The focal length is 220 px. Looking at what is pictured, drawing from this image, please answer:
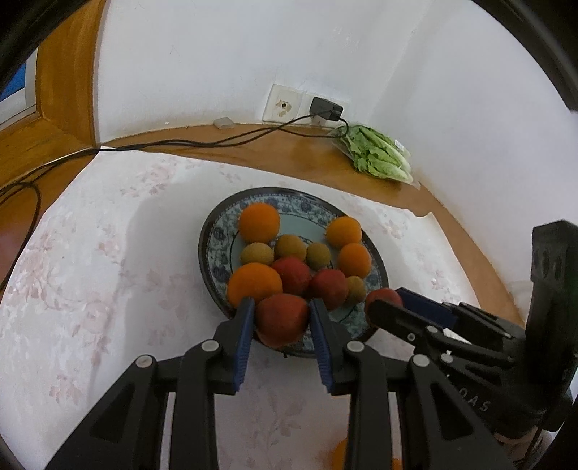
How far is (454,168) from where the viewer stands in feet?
1.507

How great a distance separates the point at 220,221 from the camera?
188 millimetres

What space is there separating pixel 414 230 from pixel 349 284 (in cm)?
23.4

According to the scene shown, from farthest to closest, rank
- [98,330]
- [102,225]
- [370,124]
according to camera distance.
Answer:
[370,124]
[102,225]
[98,330]

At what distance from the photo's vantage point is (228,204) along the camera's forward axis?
0.198 m

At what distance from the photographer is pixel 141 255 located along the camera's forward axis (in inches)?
6.13

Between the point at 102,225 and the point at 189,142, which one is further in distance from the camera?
the point at 189,142

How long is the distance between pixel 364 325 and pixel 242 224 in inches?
5.12

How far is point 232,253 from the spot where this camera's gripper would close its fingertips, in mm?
69

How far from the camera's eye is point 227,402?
112 mm

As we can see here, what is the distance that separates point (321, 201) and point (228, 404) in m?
0.218

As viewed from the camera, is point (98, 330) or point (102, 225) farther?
point (102, 225)

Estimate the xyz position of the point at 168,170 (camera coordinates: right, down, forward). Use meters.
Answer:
(-0.137, -0.095, 0.238)

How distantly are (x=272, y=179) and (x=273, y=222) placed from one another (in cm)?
13.1

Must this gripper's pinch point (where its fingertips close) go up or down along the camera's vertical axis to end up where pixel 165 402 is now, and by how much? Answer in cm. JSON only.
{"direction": "down", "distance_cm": 2.5}

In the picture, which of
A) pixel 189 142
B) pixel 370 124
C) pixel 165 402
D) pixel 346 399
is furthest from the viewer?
pixel 370 124

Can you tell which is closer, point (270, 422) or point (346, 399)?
point (270, 422)

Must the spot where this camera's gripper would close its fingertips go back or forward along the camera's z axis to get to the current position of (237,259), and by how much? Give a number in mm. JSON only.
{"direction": "forward", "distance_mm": 48}

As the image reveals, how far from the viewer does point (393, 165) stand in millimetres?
417

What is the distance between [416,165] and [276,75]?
484mm

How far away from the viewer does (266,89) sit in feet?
1.196

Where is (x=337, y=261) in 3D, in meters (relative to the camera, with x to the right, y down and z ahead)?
(0.052, 0.013, 0.197)

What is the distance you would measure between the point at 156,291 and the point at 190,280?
28 millimetres

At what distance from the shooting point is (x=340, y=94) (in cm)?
46.9

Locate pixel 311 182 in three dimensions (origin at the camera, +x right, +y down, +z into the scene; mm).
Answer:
(47, -98, 320)

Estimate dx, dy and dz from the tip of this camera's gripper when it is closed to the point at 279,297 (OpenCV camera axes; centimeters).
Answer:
(0.0, -0.8, -1.6)

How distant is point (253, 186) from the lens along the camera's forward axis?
0.874 ft
